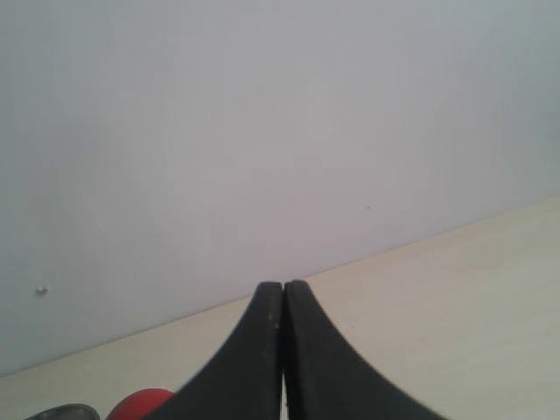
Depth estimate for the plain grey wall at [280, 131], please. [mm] 618 millimeters
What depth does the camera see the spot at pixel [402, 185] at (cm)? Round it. 65 centimeters
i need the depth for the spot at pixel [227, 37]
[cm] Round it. 58 centimeters
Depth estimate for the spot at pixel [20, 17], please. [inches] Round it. 22 inches
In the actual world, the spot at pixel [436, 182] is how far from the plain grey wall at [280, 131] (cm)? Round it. 25 centimeters
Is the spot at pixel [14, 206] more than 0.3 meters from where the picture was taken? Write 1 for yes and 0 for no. 1
